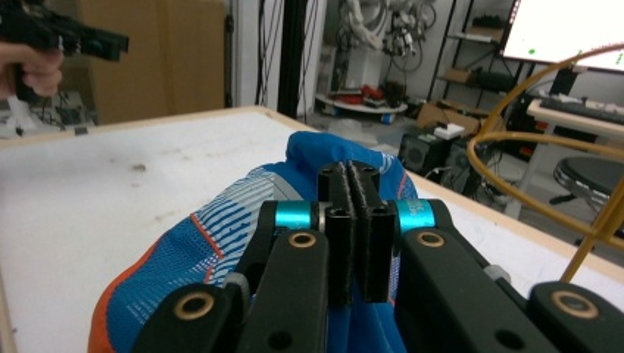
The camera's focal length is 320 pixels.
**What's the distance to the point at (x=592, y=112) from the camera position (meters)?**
around 1.25 m

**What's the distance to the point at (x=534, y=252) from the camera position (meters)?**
around 0.41 m

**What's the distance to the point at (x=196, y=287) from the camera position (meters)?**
around 0.06 m

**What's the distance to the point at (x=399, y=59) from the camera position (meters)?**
around 3.47 m

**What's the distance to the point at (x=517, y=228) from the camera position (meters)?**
around 0.46 m

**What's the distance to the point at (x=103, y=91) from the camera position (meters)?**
around 1.75 m

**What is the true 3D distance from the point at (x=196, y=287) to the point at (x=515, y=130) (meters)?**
around 3.13 m

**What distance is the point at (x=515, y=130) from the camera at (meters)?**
around 2.64 m

